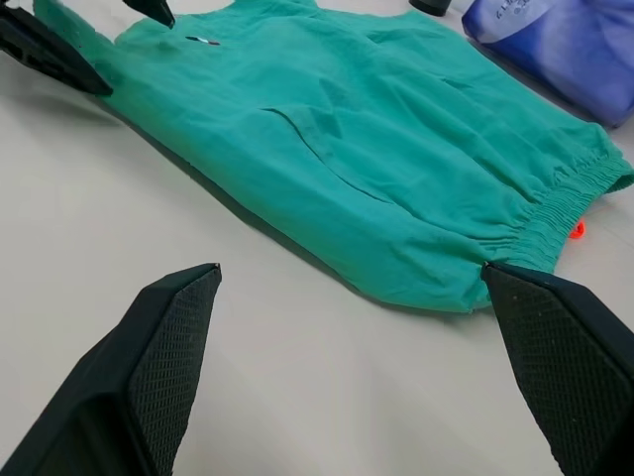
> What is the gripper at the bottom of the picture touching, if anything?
Its right finger seems to touch the green garment's waistband
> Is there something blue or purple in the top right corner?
Yes, a shiny package
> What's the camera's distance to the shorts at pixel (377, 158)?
From the viewpoint of this photo, the shorts at pixel (377, 158) is 257 millimeters away.
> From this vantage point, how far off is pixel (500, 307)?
Pixel (500, 307) has a depth from the camera of 94 millimeters.
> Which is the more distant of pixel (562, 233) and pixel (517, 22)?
Measured from the camera, the farther of pixel (562, 233) and pixel (517, 22) is pixel (517, 22).
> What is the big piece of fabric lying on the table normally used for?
Wearing as clothing
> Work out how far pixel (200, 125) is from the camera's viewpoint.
Pixel (200, 125) is at a depth of 222 millimeters.
